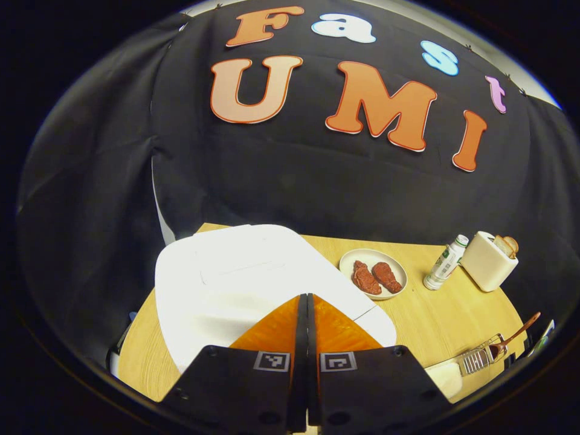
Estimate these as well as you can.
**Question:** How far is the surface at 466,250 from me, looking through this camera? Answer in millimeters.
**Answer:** 492 millimeters

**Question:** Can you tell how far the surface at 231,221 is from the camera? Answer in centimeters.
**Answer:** 76.1 centimeters

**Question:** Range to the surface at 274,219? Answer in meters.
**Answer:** 0.720 meters

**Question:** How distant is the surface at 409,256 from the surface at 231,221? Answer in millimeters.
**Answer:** 693 millimeters

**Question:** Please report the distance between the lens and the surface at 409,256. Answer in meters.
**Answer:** 0.559 meters

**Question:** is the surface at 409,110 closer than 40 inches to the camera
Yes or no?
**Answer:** yes

